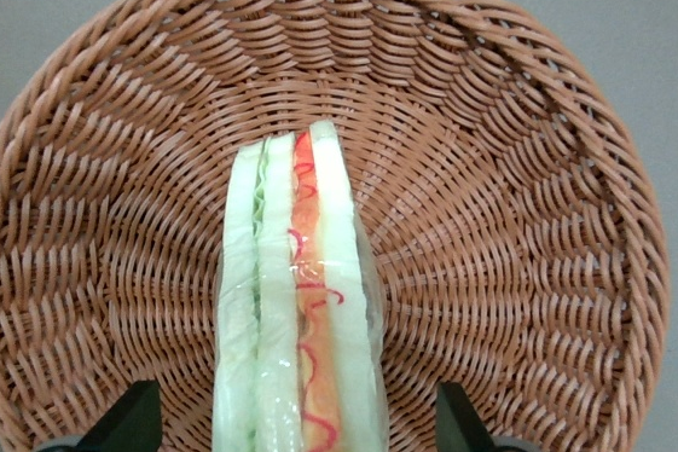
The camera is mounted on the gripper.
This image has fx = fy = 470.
how much distance between gripper fingers and the sandwich at (299, 343)
(in inches)
Answer:
1.3
